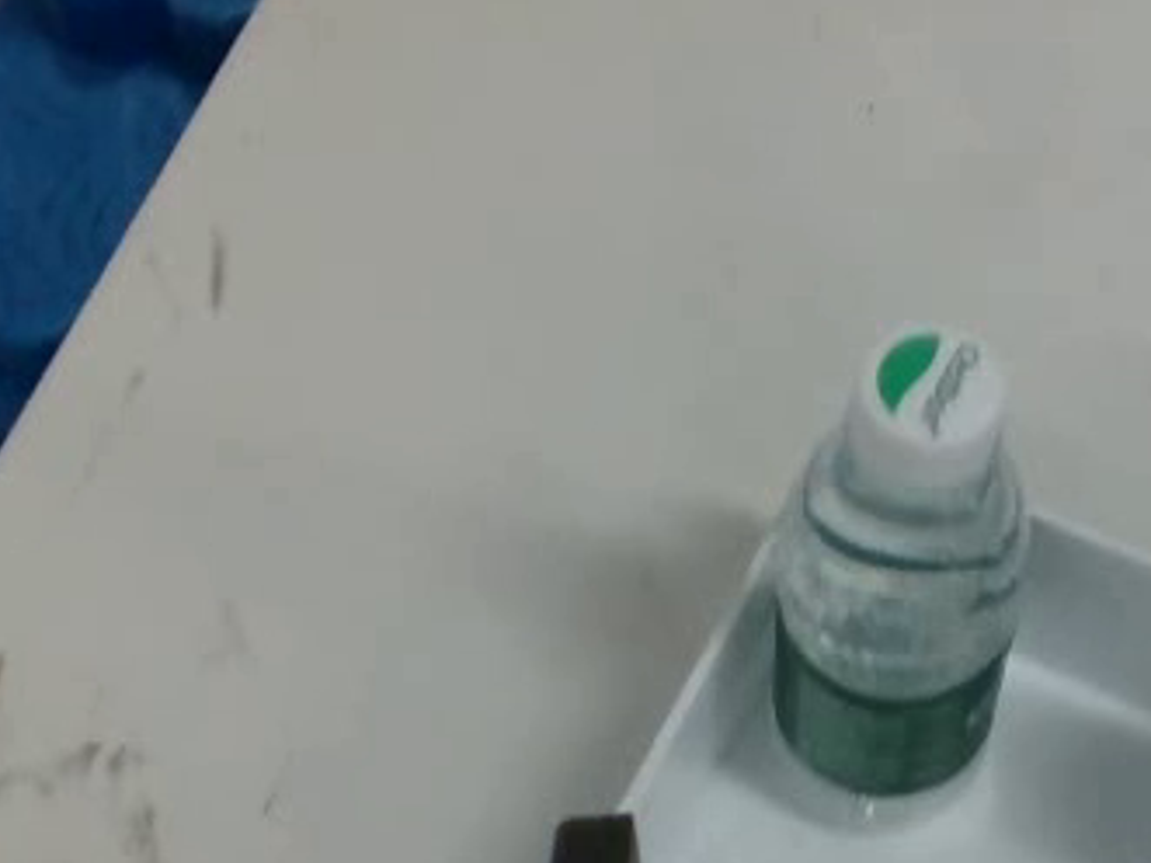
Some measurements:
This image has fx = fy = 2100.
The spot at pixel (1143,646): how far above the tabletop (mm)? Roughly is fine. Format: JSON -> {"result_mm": 41}
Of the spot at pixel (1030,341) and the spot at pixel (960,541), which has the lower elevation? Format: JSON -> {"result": "spot at pixel (1030,341)"}
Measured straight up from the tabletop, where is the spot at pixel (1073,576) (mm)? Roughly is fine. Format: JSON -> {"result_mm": 60}
